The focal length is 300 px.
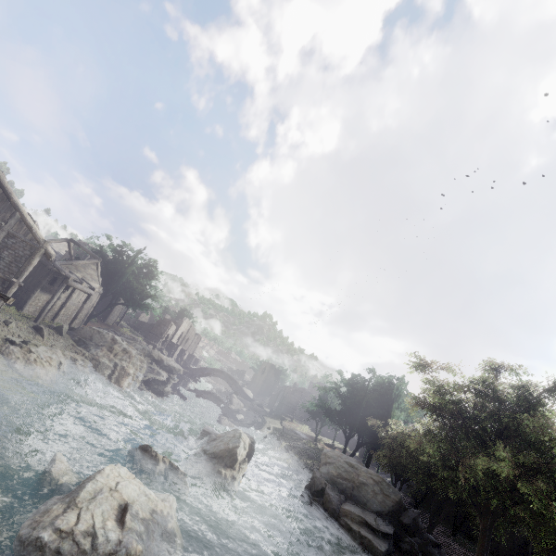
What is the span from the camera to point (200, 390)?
56329mm

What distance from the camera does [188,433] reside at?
24893 mm

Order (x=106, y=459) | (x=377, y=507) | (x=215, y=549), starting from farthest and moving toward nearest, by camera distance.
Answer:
(x=377, y=507), (x=106, y=459), (x=215, y=549)

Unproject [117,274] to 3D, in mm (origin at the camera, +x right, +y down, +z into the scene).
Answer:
(-23555, -313, 43716)

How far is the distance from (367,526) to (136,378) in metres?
28.2

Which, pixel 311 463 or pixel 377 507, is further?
pixel 311 463

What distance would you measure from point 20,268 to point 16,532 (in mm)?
18381

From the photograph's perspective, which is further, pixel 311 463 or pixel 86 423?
pixel 311 463

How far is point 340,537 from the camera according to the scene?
1794 centimetres

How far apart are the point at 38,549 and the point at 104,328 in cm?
4336

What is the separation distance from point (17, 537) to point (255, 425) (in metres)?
40.9

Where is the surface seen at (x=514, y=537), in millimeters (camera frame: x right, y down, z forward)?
(22435, 24633, 27333)

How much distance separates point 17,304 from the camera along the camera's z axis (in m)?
28.1

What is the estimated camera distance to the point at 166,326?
6067cm

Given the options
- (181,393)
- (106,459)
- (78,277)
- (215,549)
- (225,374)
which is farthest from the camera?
(225,374)

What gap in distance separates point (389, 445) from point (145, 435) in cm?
2169

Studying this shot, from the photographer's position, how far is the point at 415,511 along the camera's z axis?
21075 millimetres

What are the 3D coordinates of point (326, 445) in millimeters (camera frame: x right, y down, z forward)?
(7916, 27350, 47512)

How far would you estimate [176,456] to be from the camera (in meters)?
21.3

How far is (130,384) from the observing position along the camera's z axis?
1270 inches

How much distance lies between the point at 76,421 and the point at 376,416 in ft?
97.4

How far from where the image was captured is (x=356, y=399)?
3531 centimetres

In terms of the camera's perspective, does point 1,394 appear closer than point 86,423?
Yes
